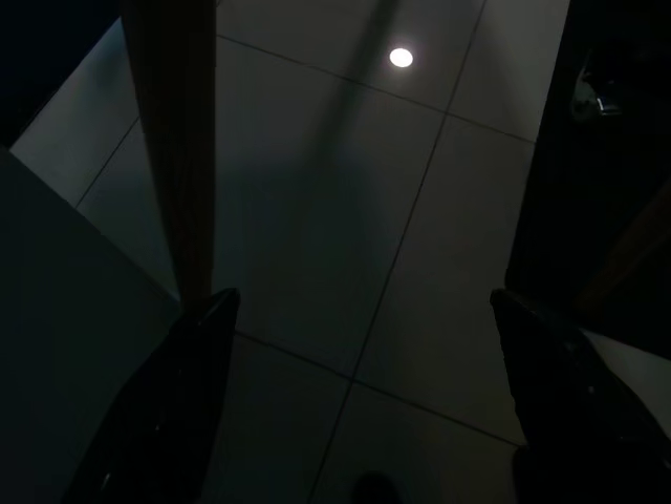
Query: Give me the depth of pixel <426, 212>. Reply in plain English.
Result: About 799mm from the camera.
Query: How far off is pixel <426, 212> from pixel <355, 18>? Reply in plain English.
Result: About 475mm, straight-line.
Query: I'd like to know which is nearer the camera: pixel <253, 331> or pixel <355, 18>. Reply in plain English.
Result: Pixel <253, 331> is nearer the lens.
Query: what is distance of pixel <401, 194> to the camera
Reply in plain English.
Result: Maybe 808mm.
Query: Pick the farther one: pixel <492, 128> or pixel <439, 405>. Reply in plain English.
Result: Pixel <492, 128> sits farther back.
